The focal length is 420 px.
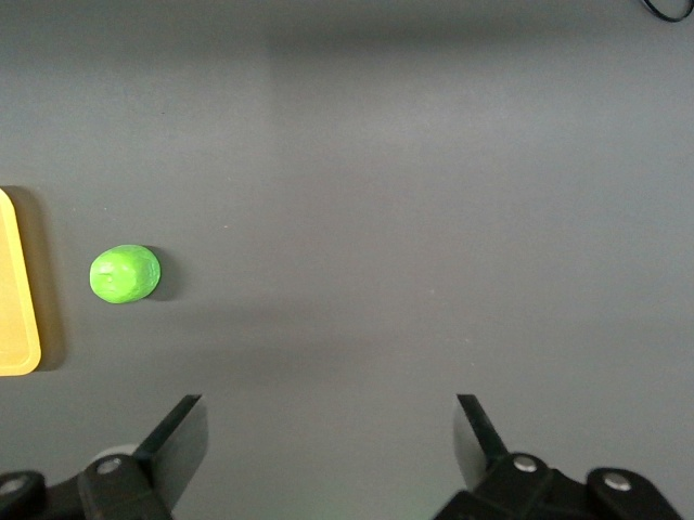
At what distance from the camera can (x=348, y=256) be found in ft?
1.871

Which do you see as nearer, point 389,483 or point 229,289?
point 229,289

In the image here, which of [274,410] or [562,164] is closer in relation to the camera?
[562,164]

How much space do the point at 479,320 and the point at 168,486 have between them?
51.9 centimetres

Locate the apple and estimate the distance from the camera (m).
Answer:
(126, 273), 0.517 m

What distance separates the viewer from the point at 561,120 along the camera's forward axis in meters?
0.531

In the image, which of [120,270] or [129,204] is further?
[129,204]

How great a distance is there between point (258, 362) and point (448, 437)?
0.988 ft

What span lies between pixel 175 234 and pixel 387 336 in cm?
32.5

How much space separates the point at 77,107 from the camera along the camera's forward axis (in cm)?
54.0

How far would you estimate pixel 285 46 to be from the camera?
521 millimetres

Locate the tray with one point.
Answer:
(14, 324)

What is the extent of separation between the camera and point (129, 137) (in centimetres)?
54.6

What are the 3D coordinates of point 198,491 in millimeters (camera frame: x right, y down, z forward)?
(-234, 358, 647)

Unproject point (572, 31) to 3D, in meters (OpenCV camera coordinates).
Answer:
(0.273, -0.283, 0.511)

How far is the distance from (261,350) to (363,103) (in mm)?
364

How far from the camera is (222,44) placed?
522 mm

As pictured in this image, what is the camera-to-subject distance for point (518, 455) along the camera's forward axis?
0.109 meters

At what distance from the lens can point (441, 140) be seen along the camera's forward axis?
1.767ft
